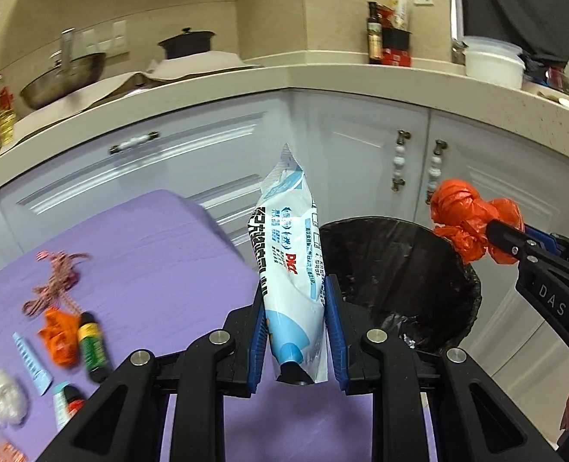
Operator: Please compare the surface at column 345, row 429 and the surface at column 489, row 179 and say which is nearer to the camera.
a) the surface at column 489, row 179
b) the surface at column 345, row 429
Robot: b)
Operator: Quick one: the surface at column 187, row 292 or the surface at column 190, row 36, which is farther out from the camera?
a) the surface at column 190, row 36
b) the surface at column 187, row 292
Robot: a)
Operator: How much distance separates the camera from the surface at column 305, row 148?
a) 0.293 m
b) 0.454 m
c) 0.189 m
d) 0.704 m
Robot: d)
Operator: depth from camera for the surface at column 468, row 181
a) 0.352 m
b) 0.207 m
c) 0.121 m
Robot: a)
